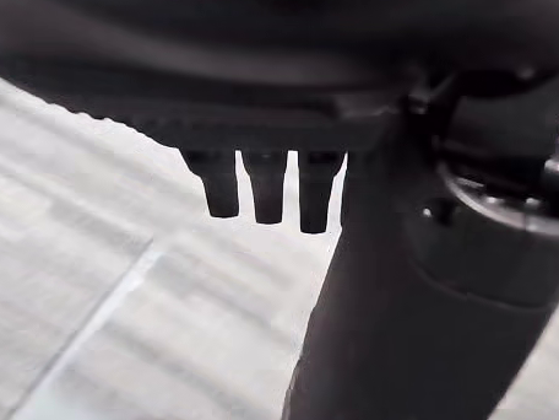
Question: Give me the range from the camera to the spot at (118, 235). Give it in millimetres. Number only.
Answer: 651

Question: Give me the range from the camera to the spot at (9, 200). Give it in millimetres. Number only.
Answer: 654

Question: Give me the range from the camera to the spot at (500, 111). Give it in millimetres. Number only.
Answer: 55

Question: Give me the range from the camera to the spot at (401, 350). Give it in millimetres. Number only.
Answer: 80

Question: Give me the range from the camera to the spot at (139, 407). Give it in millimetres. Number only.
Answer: 522

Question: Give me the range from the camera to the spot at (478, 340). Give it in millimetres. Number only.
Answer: 72

